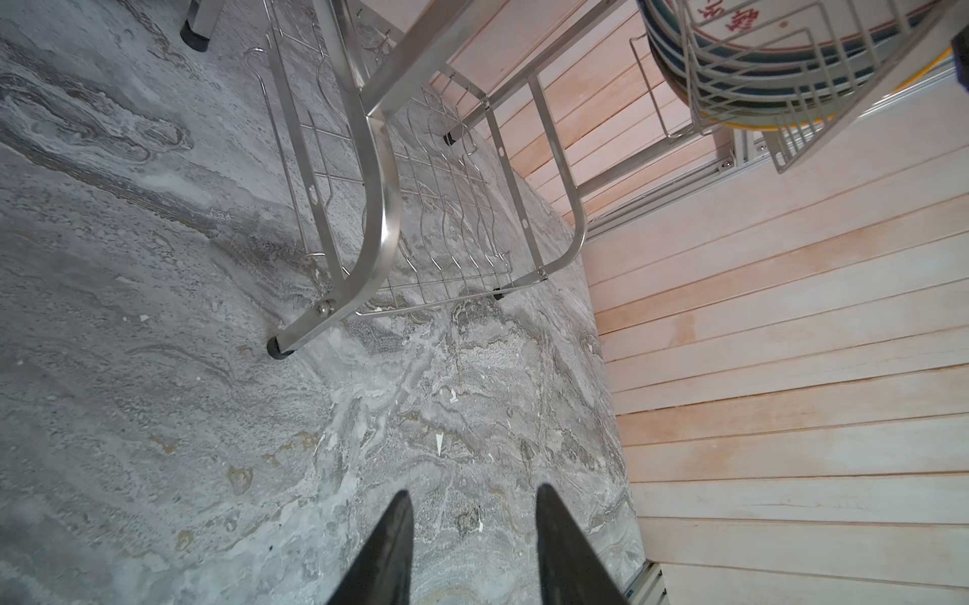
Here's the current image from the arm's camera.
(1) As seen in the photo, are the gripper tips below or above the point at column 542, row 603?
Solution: above
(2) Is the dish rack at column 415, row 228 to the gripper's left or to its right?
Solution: left
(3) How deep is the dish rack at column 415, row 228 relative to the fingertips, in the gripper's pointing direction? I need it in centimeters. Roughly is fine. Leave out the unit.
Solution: 32
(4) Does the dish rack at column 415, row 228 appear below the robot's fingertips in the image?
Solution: no
